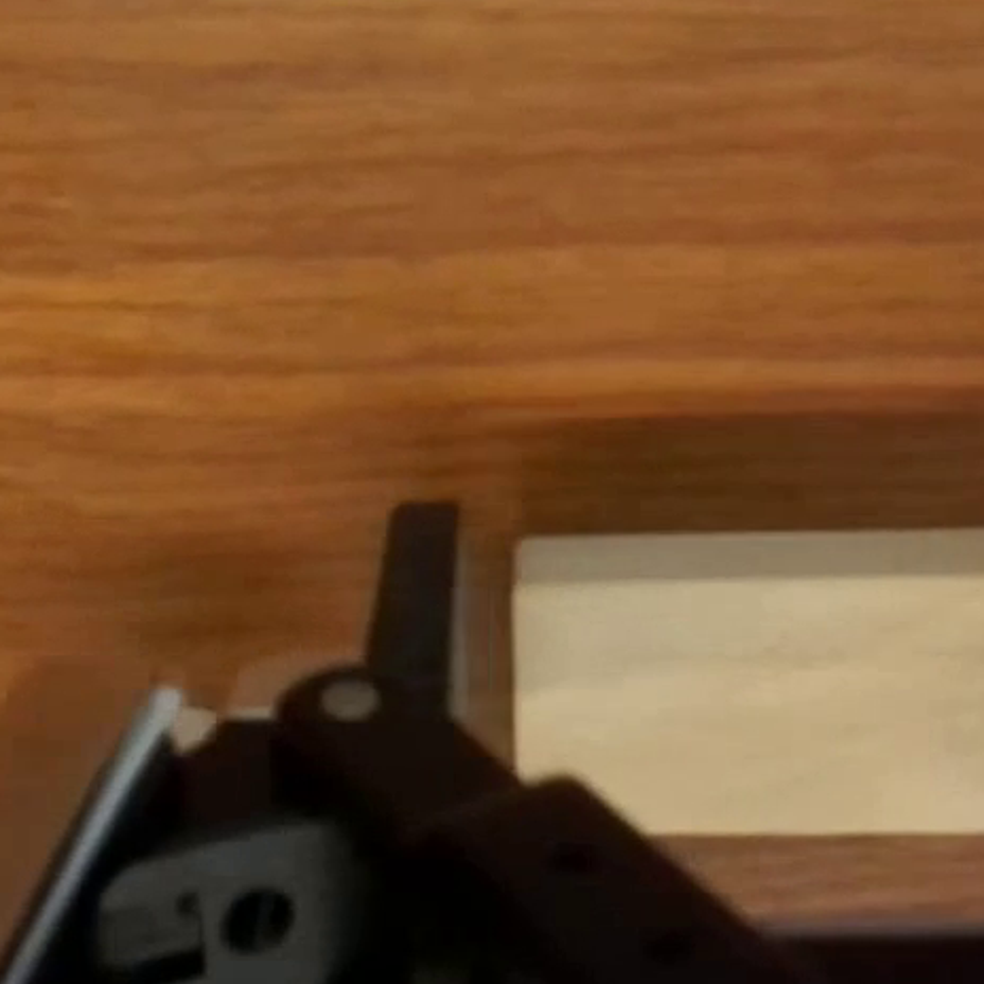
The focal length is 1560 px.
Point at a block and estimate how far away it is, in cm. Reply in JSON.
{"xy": [796, 683], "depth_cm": 16.0}
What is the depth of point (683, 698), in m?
0.161
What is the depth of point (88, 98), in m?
0.168
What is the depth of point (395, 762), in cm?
10.9
